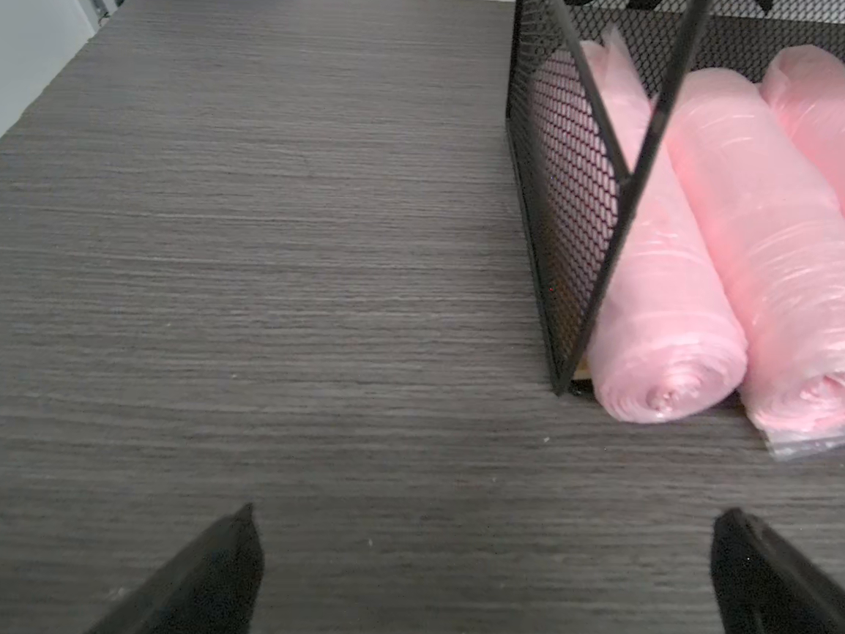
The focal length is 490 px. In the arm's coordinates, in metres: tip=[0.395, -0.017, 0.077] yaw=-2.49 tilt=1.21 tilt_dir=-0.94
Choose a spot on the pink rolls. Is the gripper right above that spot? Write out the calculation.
Pink rolls: at (826, 240)
Where the gripper would land: (466, 608)
Offset right in the image: about 0.108 m
Offset up in the image: about 0.080 m
Image right, in the arm's axes = (cos(yaw), sin(yaw)) = (cos(-2.49), sin(-2.49)) = (-0.795, -0.606)
Image up, in the arm's axes = (-sin(yaw), cos(yaw)) = (0.606, -0.795)
Move = offset right * image right + offset up * image up = 0.108 * (-0.795, -0.606) + 0.080 * (0.606, -0.795) = (-0.037, -0.129) m
Goal = tip + move = (0.395, -0.017) + (-0.037, -0.129) = (0.358, -0.146) m
Distance to move = sqrt((-0.037)^2 + (-0.129)^2) = 0.134 m
Lined up (within 0.02 m)? 0.134 >= 0.02, so no
